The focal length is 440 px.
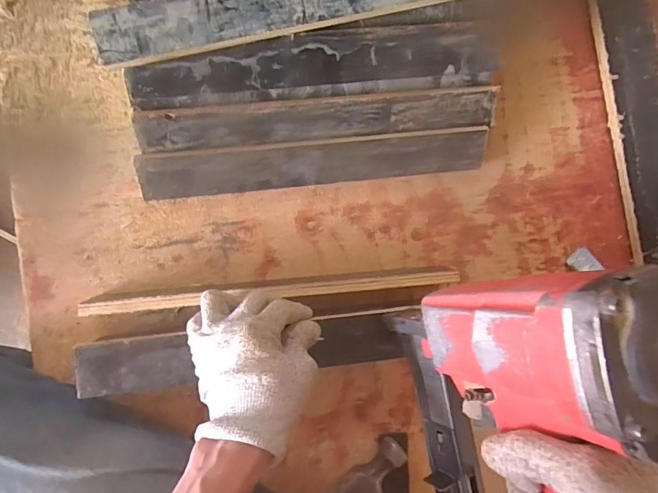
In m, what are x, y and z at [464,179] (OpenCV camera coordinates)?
(0.155, -0.077, 0.502)

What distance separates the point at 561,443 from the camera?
9.77 inches

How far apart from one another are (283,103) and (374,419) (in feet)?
1.154

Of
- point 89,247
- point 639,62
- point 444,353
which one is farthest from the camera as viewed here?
point 639,62

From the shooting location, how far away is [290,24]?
39.2 cm

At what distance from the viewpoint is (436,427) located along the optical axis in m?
0.379

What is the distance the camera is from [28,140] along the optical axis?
1.511 feet

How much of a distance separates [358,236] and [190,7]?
10.75 inches

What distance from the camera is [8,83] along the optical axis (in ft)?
1.506

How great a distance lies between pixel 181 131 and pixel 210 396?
0.836 feet

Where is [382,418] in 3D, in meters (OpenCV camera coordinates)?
(0.060, 0.192, 0.487)

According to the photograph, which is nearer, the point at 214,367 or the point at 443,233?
the point at 214,367

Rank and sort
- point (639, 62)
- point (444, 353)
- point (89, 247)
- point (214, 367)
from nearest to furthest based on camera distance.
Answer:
1. point (444, 353)
2. point (214, 367)
3. point (89, 247)
4. point (639, 62)

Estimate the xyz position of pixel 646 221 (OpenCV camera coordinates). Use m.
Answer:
(0.377, -0.030, 0.518)

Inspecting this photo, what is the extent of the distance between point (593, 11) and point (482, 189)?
0.833 feet

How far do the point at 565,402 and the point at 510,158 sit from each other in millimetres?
356

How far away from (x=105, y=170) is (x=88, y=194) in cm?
3.2

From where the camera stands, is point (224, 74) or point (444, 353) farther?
point (224, 74)

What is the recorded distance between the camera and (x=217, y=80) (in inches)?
16.38

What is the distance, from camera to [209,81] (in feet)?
1.360

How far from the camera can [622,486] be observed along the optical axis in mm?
227

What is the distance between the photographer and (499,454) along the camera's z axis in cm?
27.0

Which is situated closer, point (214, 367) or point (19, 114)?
point (214, 367)
